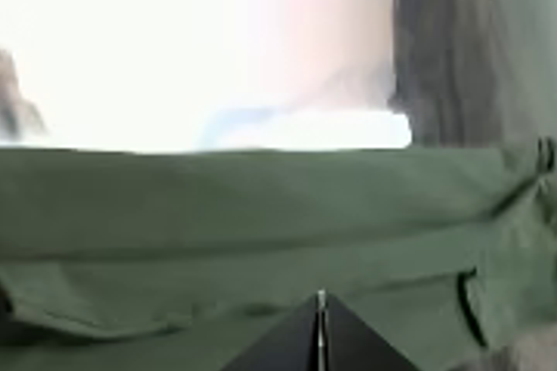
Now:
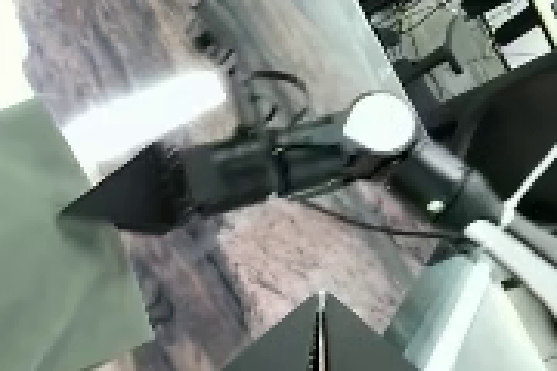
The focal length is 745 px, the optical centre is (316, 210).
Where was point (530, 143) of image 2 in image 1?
out of view
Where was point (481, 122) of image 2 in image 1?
out of view
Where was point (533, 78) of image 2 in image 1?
out of view
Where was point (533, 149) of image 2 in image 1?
out of view
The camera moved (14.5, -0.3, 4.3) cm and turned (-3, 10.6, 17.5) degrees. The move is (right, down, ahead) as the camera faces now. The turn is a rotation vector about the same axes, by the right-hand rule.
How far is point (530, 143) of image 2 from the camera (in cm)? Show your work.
Match in image 1: out of view, so can't triangulate
Estimated depth ≈ 173.2 cm
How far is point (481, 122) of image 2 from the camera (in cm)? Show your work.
Match in image 1: out of view, so can't triangulate
Estimated depth ≈ 177.4 cm
